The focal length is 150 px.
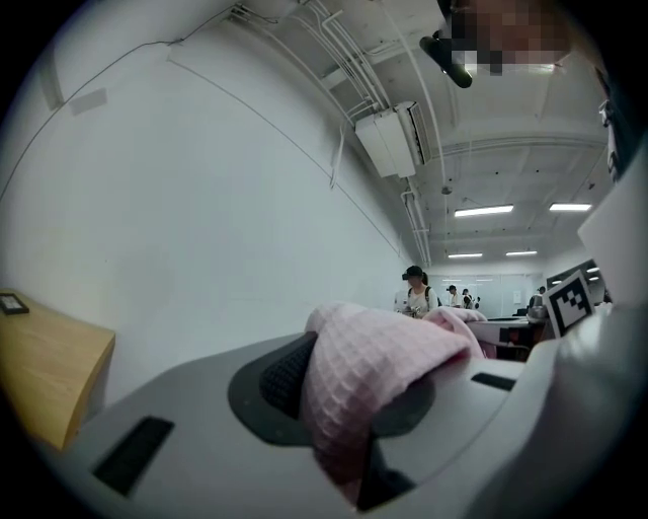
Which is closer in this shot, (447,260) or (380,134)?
(380,134)

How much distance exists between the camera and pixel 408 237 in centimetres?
347.6

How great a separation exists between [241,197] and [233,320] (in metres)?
0.629

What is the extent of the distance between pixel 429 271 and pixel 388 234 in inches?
132.68

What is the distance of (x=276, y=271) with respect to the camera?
86.7 cm

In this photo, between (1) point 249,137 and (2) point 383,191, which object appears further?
(2) point 383,191

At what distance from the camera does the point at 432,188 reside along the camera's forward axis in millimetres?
2492

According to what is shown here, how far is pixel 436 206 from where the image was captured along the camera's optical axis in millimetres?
2924

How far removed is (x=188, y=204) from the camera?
20.30 inches

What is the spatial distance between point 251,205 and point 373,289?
1617 mm

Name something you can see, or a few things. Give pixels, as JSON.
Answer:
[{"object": "garment", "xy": [370, 380]}]

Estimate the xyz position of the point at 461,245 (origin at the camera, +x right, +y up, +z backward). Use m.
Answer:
(4.228, 0.405, -3.796)

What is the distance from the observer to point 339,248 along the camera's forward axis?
132.4 cm

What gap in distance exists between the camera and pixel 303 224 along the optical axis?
1.017 m

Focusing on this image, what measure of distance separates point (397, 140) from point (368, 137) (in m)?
0.315

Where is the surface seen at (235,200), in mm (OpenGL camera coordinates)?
(-447, 295, -677)

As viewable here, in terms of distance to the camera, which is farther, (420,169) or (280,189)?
(420,169)

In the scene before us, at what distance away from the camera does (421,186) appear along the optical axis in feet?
8.331
